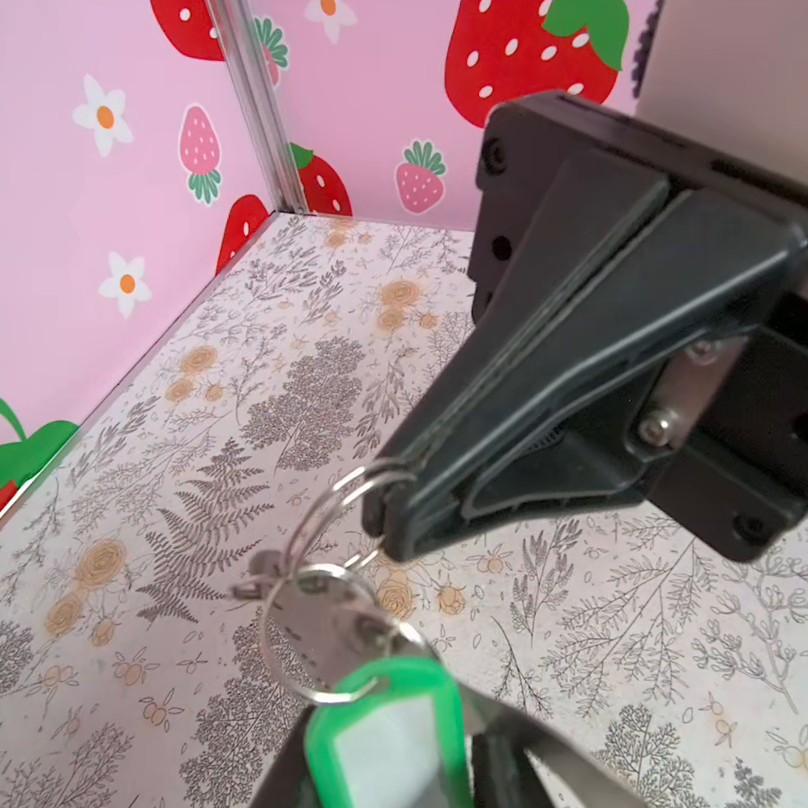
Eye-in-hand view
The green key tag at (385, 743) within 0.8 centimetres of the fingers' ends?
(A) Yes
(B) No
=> B
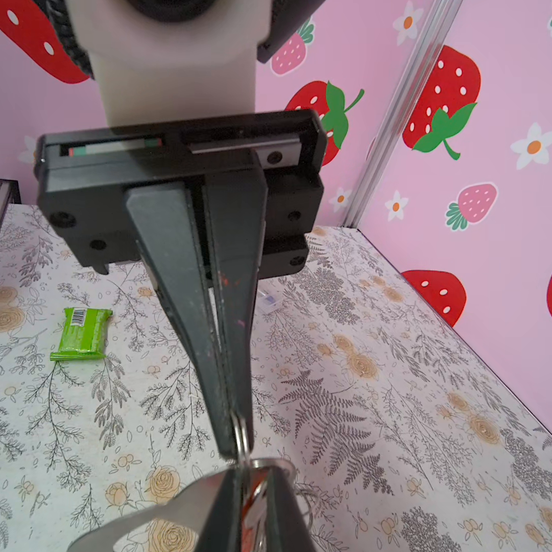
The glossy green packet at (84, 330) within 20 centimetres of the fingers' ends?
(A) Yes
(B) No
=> B
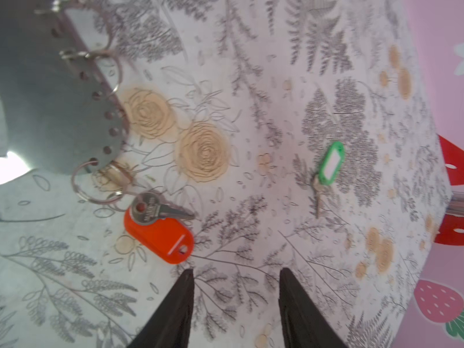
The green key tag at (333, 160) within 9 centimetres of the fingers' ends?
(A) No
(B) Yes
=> A
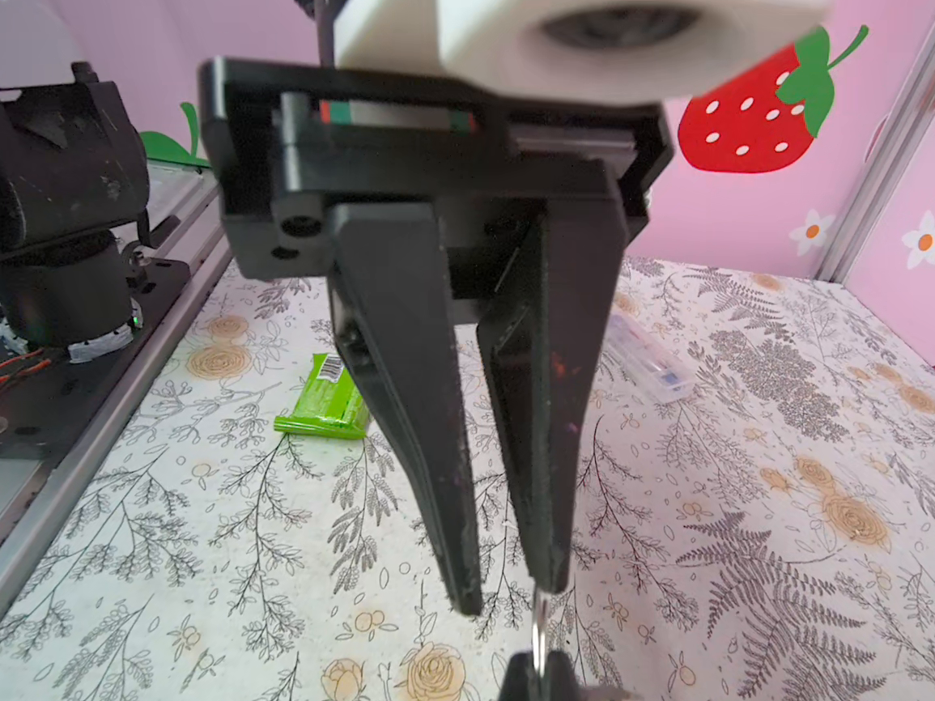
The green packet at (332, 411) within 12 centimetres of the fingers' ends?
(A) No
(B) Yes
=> A
